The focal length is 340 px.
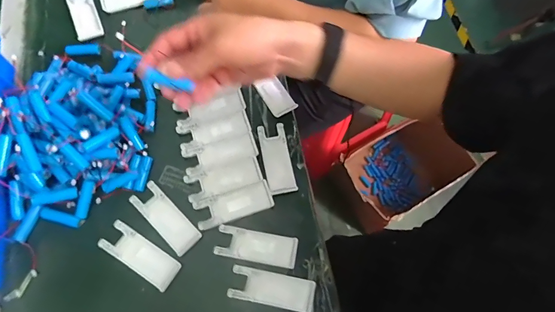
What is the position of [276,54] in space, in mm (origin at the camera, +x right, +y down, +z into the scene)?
(-2, -106, 359)

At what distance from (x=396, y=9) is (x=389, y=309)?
0.518 metres

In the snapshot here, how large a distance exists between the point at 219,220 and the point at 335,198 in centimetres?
86.8

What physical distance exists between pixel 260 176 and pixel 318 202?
2.777ft

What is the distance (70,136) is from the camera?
0.430 m

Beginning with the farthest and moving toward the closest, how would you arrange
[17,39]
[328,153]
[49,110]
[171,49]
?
[328,153], [17,39], [49,110], [171,49]

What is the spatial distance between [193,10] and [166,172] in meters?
0.296

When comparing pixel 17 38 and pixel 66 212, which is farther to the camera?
pixel 17 38

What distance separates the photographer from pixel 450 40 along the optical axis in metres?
1.593

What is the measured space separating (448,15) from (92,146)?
1797 mm

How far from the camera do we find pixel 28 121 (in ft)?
1.410

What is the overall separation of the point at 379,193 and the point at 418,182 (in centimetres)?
15.6

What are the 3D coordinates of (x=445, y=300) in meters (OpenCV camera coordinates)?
(0.310, 0.267, 0.632)

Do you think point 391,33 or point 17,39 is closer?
point 391,33

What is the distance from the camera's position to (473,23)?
1.632m

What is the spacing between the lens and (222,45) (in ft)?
1.104

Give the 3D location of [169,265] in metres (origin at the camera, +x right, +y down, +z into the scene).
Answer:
(-0.140, 0.142, 0.444)

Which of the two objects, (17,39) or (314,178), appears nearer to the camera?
(17,39)

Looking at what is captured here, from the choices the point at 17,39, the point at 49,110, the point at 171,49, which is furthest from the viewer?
the point at 17,39

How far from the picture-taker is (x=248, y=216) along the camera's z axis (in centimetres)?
46.9

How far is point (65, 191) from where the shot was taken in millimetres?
451

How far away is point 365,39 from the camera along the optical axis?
394mm

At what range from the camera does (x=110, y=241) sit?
1.473 ft
